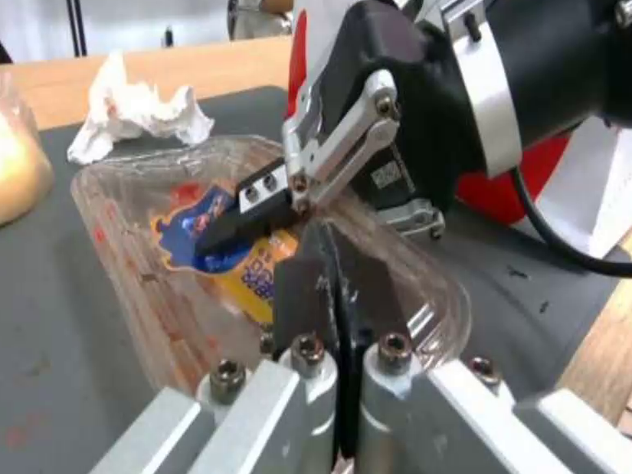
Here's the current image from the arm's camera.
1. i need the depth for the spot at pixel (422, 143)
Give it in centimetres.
14.7 centimetres
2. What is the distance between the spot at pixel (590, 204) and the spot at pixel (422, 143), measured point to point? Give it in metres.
0.157 metres
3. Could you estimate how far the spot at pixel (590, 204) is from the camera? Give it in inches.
9.6 inches
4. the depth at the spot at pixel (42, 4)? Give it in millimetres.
2154 millimetres
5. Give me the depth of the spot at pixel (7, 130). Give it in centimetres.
23.1 centimetres
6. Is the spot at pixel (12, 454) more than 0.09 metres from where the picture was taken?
yes
